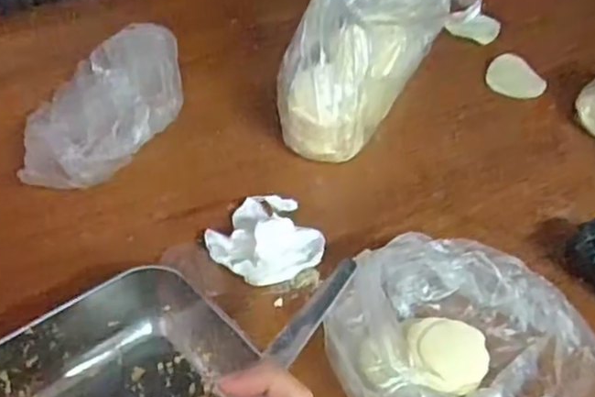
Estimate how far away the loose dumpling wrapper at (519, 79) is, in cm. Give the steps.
Edges: (484, 81), (546, 81)
True span ≈ 5.7 cm
Apparent span = 546 - 484 = 62 px
Focal length ≈ 670 px
Depth = focal length * true span / apparent span = 670 * 5.7 / 62 = 61.6 cm
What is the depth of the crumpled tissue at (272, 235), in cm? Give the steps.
Edges: (216, 263), (296, 201)
True span ≈ 7.1 cm
Apparent span = sqrt((296 - 216)^2 + (263 - 201)^2) = 101 px
Depth = focal length * true span / apparent span = 670 * 7.1 / 101 = 47.1 cm
